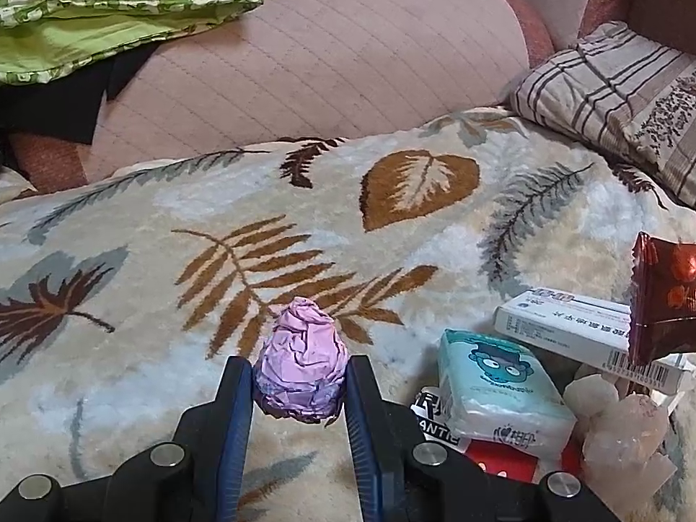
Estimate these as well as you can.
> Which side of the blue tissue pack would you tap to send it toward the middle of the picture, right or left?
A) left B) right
B) right
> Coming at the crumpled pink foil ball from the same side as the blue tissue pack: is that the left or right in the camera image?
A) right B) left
A) right
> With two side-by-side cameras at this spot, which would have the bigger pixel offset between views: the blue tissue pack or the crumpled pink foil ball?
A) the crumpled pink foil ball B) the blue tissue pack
A) the crumpled pink foil ball
